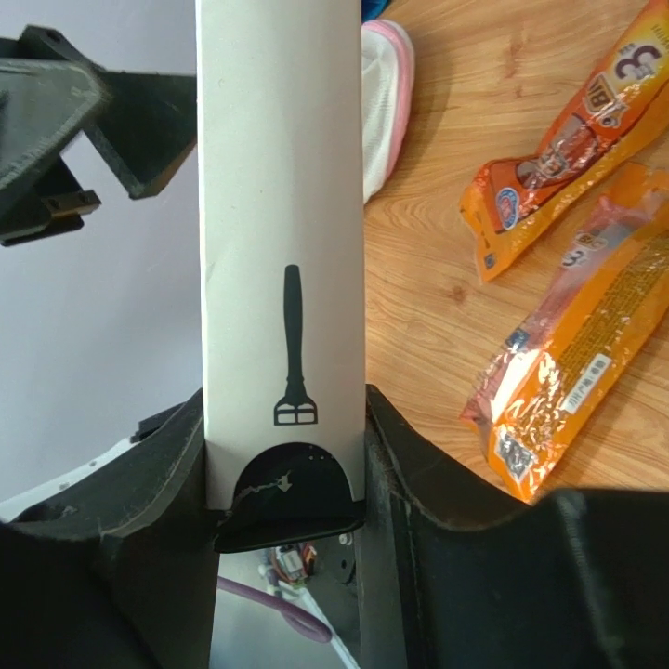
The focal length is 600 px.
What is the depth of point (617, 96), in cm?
29.4
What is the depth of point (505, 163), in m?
0.37
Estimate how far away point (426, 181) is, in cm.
47.3
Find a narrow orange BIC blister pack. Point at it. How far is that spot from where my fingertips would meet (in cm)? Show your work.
Where the fingertips would meet: at (283, 401), depth ~ 14.9 cm
Narrow orange BIC blister pack: at (667, 216), depth ~ 29.0 cm
Ahead = object depth - fingertip depth = 29.0 - 14.9 = 14.1 cm
Right of the fingertips ~ 18.7 cm
Down from the fingertips ~ -7.3 cm
Total distance = sqrt(ahead**2 + right**2 + down**2) = sqrt(14.1**2 + 18.7**2 + (-7.3)**2) = 24.5 cm
